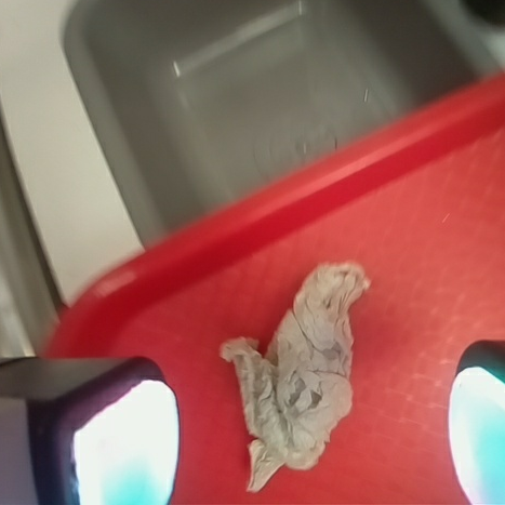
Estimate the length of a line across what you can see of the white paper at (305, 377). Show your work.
True size: about 3.7 cm
Opposite edges: (234, 366), (350, 384)
Size in the image = sqrt((350 - 234)^2 + (384 - 366)^2) = 117 px
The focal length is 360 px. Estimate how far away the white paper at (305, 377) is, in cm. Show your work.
Depth = focal length * true size / size in the image = 360 * 3.7 / 117 = 11.4 cm
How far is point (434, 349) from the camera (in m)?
0.137
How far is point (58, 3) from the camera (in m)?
0.177
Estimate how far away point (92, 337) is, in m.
0.137
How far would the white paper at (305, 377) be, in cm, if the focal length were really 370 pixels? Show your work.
Depth = focal length * true size / size in the image = 370 * 3.7 / 117 = 11.7 cm
